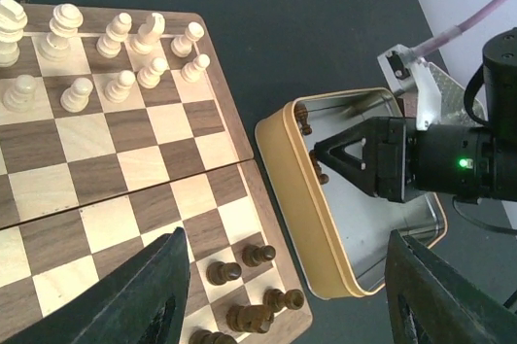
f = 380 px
Q: Give the fingertip-relative position of the pale chessmen located at (7, 14), gripper frame.
A: left: 147 mm, up: 38 mm and forward: 127 mm
Q: What up/down adjustment of the end effector, in its own frame, centers it on the dark pawn located at (221, 273)?
A: down: 130 mm
Q: Project the fingertip-to-board located at (46, 159) vector onto the approach axis: how long is it?
A: roughly 121 mm
Q: Would a move to the left bring the gripper in line with the board located at (46, 159)? Return a boolean.
A: true
Q: how far left-right is the dark pawn located at (221, 273) relative to the hand
A: left: 46 mm
Q: How far forward is the dark pawn located at (221, 273), measured from the fingertips along where the gripper points?
A: roughly 114 mm
